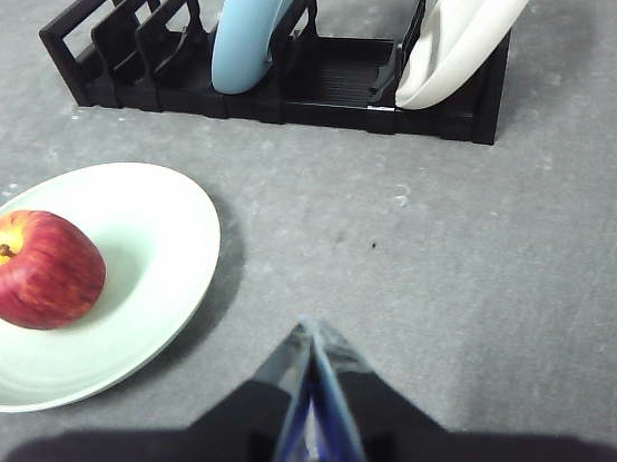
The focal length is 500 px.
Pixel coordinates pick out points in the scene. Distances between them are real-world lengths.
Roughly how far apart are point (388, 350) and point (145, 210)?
210 millimetres

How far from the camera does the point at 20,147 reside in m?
0.48

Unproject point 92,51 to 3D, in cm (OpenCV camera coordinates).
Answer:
(-20.6, -17.2, 48.7)

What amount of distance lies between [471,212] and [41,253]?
0.27 meters

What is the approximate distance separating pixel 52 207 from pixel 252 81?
18.6 cm

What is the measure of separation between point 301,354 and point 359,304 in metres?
0.21

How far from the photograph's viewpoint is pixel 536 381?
0.876 ft

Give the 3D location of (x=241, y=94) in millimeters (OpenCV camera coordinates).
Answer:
(-59, -119, 439)

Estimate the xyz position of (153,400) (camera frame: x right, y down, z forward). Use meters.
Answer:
(-0.091, 0.099, 0.294)

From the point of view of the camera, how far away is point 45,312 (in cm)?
29.1

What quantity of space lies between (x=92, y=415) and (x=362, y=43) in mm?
381

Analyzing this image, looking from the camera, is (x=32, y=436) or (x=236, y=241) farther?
(x=236, y=241)

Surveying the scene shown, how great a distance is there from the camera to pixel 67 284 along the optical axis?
0.966 ft

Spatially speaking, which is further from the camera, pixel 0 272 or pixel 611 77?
pixel 611 77

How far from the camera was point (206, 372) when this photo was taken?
11.83 inches

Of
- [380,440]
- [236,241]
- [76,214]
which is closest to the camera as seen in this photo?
[380,440]

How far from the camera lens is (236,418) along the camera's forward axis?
82 mm

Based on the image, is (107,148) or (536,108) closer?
(536,108)

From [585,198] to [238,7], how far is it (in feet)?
0.87

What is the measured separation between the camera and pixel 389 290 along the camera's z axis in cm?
31.8

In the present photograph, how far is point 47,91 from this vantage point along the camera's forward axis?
0.54m

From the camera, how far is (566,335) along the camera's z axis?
11.06 inches

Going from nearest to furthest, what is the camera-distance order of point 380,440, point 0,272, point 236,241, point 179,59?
point 380,440, point 0,272, point 236,241, point 179,59
